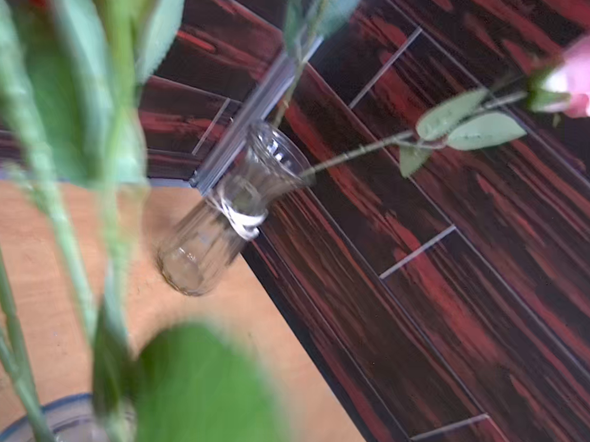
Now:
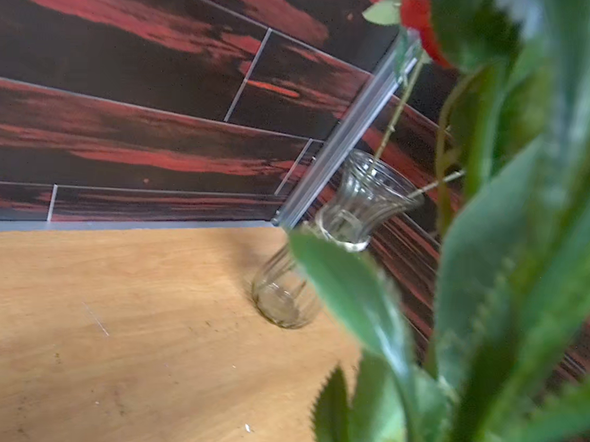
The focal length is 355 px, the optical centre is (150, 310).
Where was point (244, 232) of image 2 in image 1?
[158, 192]
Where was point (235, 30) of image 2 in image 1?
out of view
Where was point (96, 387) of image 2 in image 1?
out of view
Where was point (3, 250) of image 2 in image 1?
out of view
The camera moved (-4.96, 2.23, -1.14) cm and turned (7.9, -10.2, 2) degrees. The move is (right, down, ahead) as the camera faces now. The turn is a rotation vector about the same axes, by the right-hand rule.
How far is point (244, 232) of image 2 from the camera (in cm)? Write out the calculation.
Same point in image 1: (158, 192)
Lens distortion: small, but non-square pixels can throw off triangulation
Depth ≈ 64.8 cm
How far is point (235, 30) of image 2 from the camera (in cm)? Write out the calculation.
Same point in image 1: out of view, so can't triangulate
Depth ≈ 40.4 cm
